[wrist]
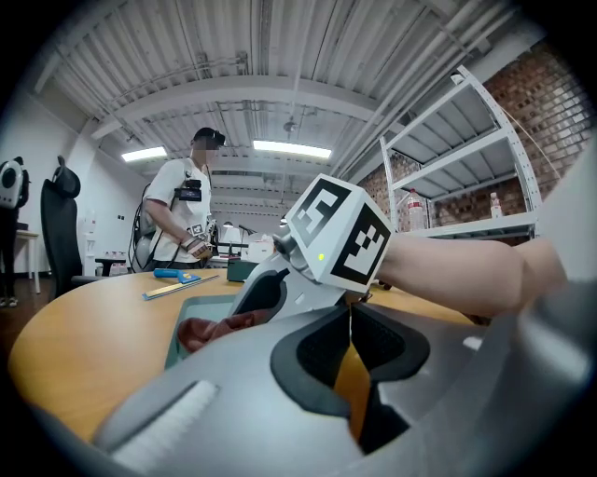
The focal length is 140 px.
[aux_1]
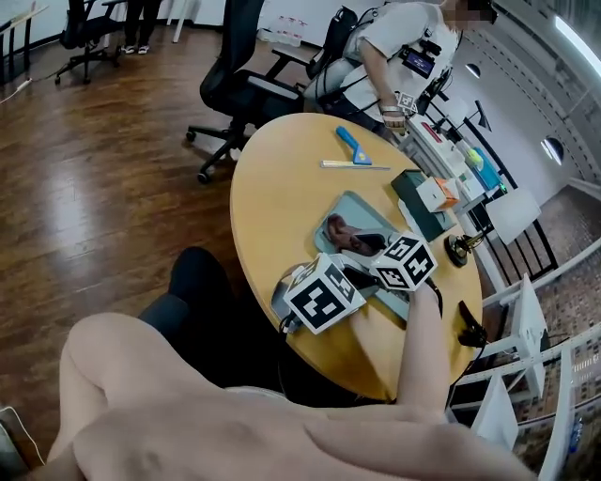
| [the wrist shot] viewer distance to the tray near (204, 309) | 8.7 inches |
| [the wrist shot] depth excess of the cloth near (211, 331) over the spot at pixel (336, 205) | 1.0 inches |
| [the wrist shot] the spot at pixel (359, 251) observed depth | 3.6 inches |
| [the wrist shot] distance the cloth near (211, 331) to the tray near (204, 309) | 5.5 inches |
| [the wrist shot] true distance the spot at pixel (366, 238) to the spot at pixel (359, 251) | 0.4 inches |
